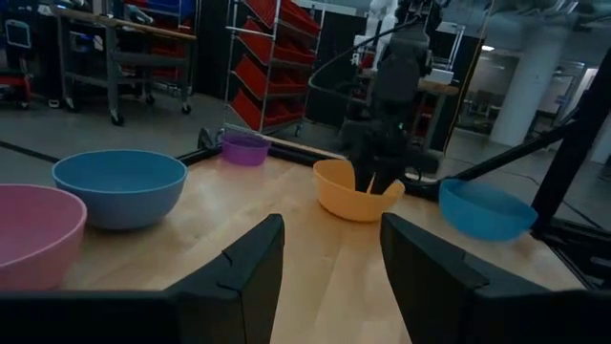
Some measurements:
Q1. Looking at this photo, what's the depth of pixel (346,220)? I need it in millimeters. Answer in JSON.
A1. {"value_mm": 531}

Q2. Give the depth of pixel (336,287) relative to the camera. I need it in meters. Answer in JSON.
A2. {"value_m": 0.367}

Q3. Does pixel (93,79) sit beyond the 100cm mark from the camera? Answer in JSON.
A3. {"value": true}

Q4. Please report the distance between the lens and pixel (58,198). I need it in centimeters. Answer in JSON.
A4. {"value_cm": 30.8}

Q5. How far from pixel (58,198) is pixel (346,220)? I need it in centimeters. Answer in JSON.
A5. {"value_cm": 39.1}

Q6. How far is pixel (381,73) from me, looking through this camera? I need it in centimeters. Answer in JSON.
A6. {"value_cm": 42.2}

